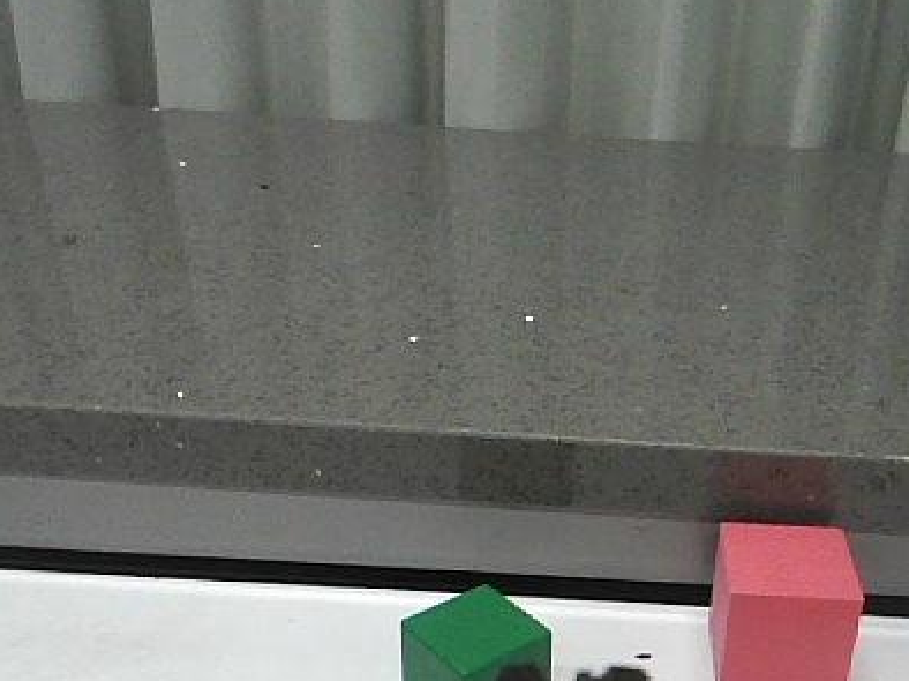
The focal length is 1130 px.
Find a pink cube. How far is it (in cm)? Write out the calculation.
Position in the image: (785, 587)
Edge pixels: (712, 608), (860, 616)
Size in pixels = sqrt((860 - 712)^2 + (616 - 608)^2) = 148 px
Real size ≈ 6.6 cm
Depth = focal length * real size / size in pixels = 1130 * 6.6 / 148 = 50.4 cm
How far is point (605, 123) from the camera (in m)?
1.109
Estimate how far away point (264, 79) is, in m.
1.104
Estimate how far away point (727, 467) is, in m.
0.546
